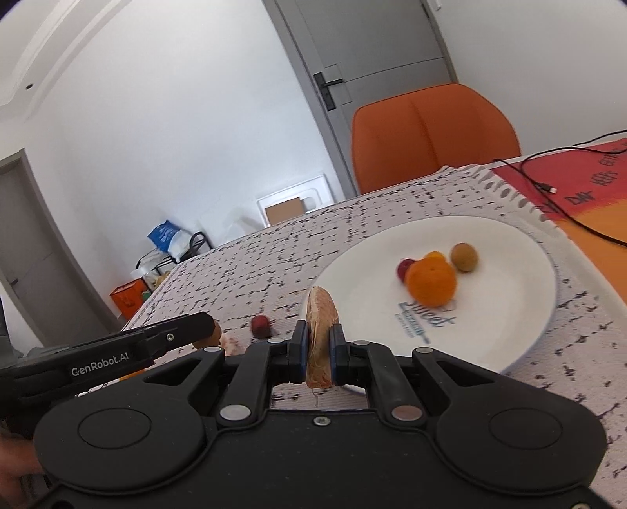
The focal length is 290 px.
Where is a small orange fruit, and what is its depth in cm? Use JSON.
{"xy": [430, 278], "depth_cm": 21.5}
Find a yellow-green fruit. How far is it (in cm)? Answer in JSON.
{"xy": [464, 257], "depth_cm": 23.6}
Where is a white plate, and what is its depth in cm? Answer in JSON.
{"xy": [501, 308], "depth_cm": 19.1}
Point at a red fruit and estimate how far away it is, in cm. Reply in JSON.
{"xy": [260, 324], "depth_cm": 28.1}
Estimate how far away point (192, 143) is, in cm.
165.1
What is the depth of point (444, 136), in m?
0.706
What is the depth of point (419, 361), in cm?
8.1
